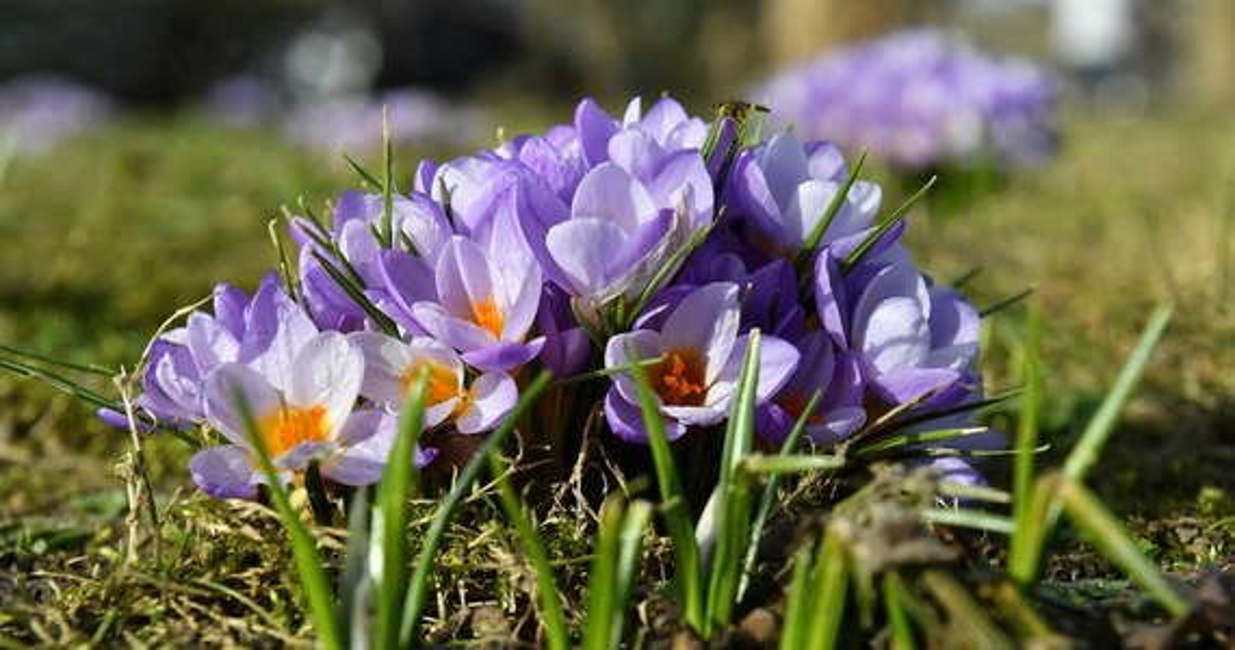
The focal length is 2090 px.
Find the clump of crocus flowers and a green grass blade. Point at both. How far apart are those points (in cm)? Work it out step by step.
Clump of crocus flowers: at (579, 306), depth ≈ 52.8 cm
Green grass blade: at (733, 495), depth ≈ 48.2 cm
Offset across the image ≈ 5.7 cm
Depth offset = 52.8 - 48.2 = 4.6 cm
Distance = √(offset across the image² + depth offset²) = √(5.7² + 4.6²) = 7.3 cm
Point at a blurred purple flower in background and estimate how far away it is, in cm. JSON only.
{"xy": [919, 102], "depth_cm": 135.0}
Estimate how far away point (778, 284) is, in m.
0.549
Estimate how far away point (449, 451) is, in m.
0.536
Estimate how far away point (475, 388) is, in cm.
52.5
